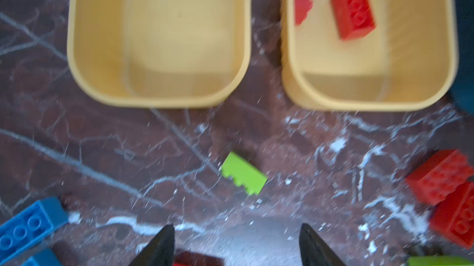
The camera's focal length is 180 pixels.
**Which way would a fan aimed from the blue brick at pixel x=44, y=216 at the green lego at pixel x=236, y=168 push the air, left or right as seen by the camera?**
right

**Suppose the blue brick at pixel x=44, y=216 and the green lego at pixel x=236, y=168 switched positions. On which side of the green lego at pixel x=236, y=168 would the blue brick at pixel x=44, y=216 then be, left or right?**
right

